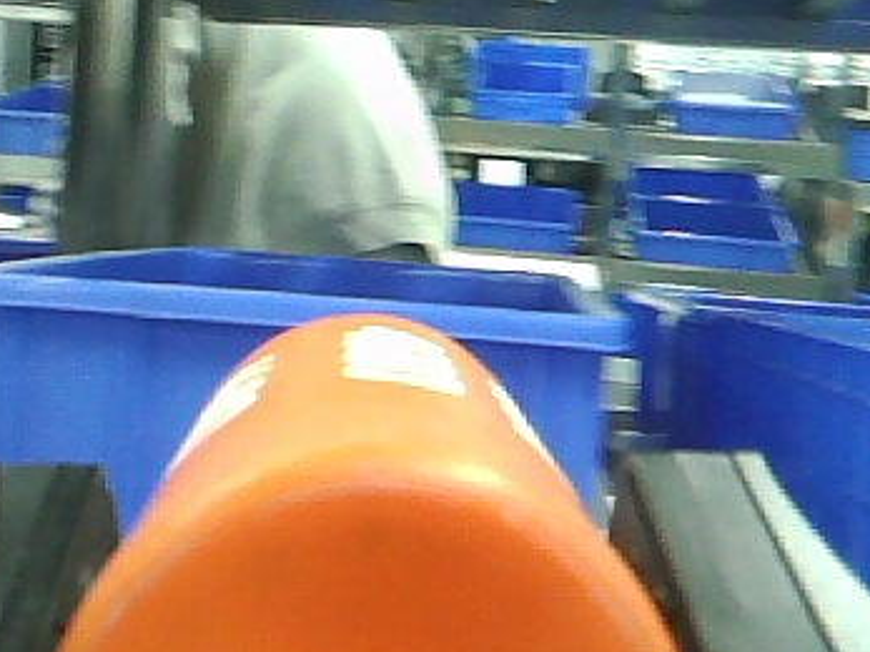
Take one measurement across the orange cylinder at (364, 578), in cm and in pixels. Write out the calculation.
Real span ≈ 3.8 cm
Opposite edges: (99, 578), (635, 578)
Span in the image = 635 − 99 = 536 px
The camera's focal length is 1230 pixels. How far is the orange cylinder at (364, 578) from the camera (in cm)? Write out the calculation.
Depth = focal length × real span ÷ span in the image = 1230 × 3.8 ÷ 536 = 8.7 cm
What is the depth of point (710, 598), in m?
0.092
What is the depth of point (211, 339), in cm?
62.8
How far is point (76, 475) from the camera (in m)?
0.125
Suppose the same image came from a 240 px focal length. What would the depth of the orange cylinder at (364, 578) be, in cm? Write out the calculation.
Depth = focal length × real span ÷ span in the image = 240 × 3.8 ÷ 536 = 1.7 cm
